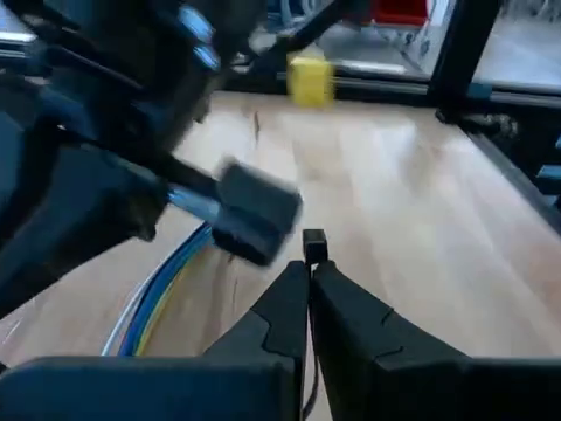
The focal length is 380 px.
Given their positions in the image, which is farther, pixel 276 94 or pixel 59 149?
pixel 276 94

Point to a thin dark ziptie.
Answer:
(313, 244)

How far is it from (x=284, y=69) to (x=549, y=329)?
1.169ft

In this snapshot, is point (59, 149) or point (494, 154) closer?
point (59, 149)

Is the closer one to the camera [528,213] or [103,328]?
[103,328]

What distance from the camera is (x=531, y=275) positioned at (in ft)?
0.753

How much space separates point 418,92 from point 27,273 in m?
0.433

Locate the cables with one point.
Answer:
(156, 301)

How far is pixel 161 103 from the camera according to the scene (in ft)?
0.460

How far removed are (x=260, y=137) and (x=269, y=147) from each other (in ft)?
0.073

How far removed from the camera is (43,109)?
0.132m

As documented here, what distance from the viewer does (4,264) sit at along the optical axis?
0.412 ft

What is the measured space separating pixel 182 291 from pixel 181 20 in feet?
0.418

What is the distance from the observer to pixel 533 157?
1.546 feet

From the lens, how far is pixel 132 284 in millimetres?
196

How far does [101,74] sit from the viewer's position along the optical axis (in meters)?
0.130

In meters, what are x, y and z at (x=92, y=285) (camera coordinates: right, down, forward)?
(-0.097, 0.039, 0.192)

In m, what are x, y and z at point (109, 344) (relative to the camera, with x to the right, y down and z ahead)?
(-0.077, 0.060, 0.167)

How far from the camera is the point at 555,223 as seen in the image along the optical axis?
276 mm
